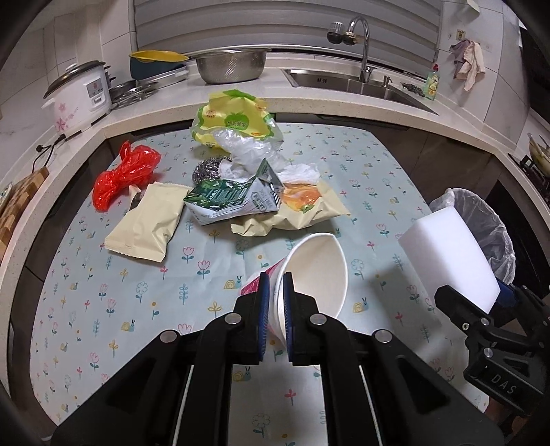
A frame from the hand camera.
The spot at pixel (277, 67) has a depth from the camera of 80.0 centimetres.
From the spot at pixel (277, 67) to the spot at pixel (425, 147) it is 73.2 centimetres.
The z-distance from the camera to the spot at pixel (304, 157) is 37.4 centimetres.
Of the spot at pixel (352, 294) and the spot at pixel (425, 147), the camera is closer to the spot at pixel (352, 294).
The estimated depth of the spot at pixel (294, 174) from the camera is 27.6 centimetres.
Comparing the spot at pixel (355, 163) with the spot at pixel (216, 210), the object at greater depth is the spot at pixel (355, 163).
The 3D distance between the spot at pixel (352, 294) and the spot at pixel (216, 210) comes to 17.5 centimetres.
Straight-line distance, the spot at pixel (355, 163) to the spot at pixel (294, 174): 16.4 centimetres.
